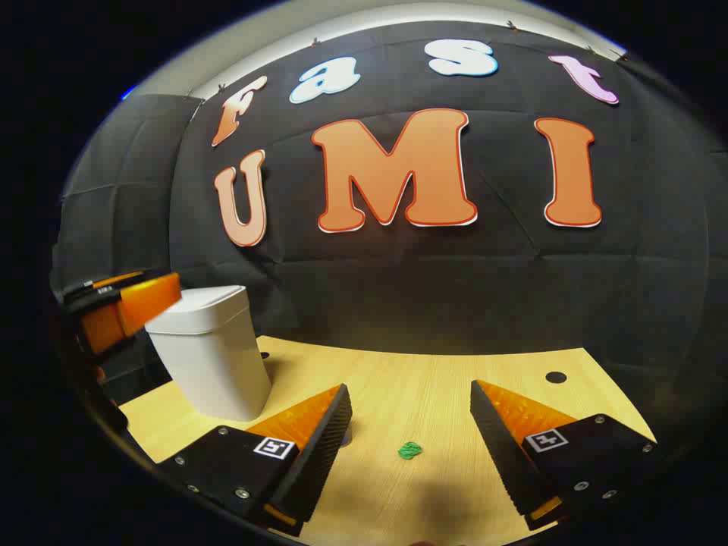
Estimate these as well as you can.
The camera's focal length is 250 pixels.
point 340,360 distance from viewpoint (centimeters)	66
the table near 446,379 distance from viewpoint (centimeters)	51
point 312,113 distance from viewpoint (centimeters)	52
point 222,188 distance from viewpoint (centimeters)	67
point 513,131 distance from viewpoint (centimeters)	38
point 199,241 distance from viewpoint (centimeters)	80
